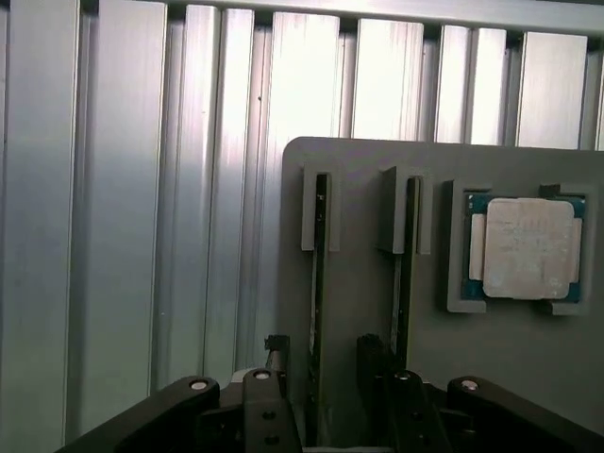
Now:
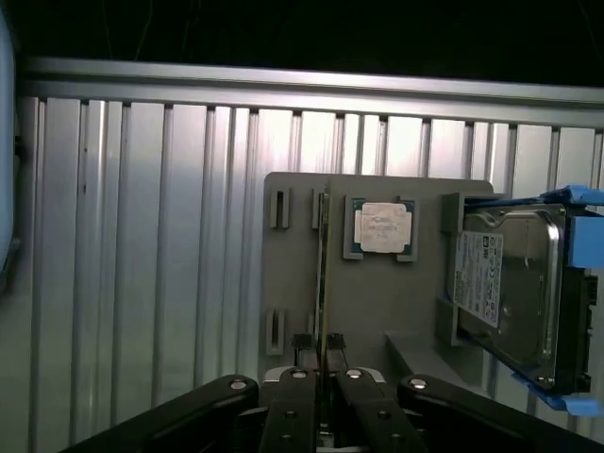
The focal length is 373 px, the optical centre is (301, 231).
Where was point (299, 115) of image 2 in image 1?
[352, 30]
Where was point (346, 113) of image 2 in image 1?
[445, 25]
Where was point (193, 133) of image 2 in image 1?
[142, 60]
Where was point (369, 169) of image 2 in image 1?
[487, 134]
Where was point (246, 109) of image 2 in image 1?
[248, 13]
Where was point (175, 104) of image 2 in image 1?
[101, 2]
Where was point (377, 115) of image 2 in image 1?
[504, 30]
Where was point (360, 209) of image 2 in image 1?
[481, 211]
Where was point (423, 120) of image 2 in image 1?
[589, 41]
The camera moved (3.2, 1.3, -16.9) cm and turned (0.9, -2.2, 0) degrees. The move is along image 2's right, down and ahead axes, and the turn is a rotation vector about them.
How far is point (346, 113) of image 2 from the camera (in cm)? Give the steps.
Same point in image 1: (445, 25)
Lens distortion: small
Corrected for the turn = (445, 25) rotated by (-0.9, 2.2, 0) degrees = (460, 29)
Shift in x = 460 - 346 = 114 px
Pixels from centre = 460 - 301 = 159 px
Depth = (focal length × move right - pixels from centre × move ahead) / shift = (373 × 3.2 - 159 × (-16.9)) / 114 = (1193.6 - (-2687.1)) / 114 = 3880.7 / 114 = 34.0 cm
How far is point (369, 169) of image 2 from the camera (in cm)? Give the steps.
Same point in image 1: (487, 134)
Lens distortion: small
Corrected for the turn = (487, 134) rotated by (-0.9, 2.2, 0) degrees = (504, 138)
Shift in x = 504 - 369 = 135 px
Pixels from centre = 504 - 301 = 203 px
Depth = (focal length × move right - pixels from centre × move ahead) / shift = (373 × 3.2 - 203 × (-16.9)) / 135 = (1193.6 - (-3430.7)) / 135 = 4624.3 / 135 = 34.3 cm
